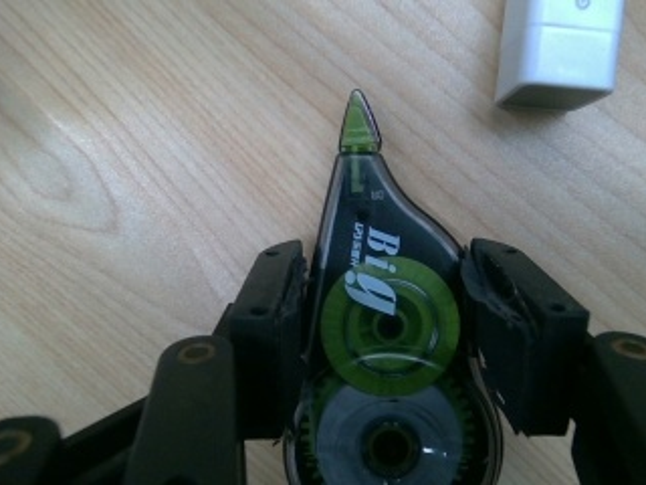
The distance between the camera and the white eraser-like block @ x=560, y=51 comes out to 85 mm.
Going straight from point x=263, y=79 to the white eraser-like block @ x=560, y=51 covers 67 mm.
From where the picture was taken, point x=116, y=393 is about 115 mm away.
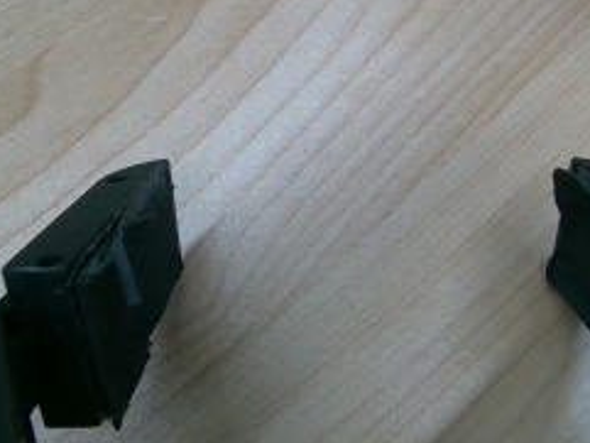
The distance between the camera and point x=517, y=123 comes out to 113 mm.
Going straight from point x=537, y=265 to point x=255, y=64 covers 75 mm.
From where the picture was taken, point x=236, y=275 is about 103 mm away.
